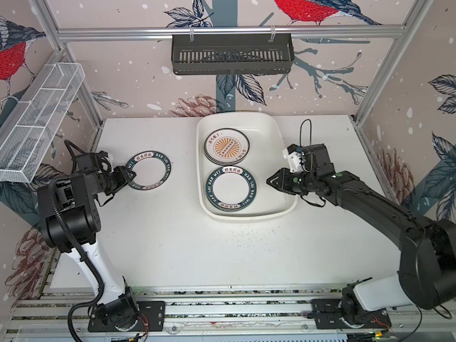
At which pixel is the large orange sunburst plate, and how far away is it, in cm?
(224, 146), 110.8 cm
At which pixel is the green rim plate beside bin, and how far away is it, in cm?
(232, 188), 98.8 cm
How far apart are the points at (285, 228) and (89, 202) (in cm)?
63.0
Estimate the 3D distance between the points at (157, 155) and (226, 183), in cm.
31.1
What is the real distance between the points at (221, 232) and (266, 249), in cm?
15.2
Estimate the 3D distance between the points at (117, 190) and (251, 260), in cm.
49.4
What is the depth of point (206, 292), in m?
0.812
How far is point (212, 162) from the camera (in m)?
1.067
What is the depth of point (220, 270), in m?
0.828
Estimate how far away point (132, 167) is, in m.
1.064
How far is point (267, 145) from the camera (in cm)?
113.5
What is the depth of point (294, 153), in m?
0.817
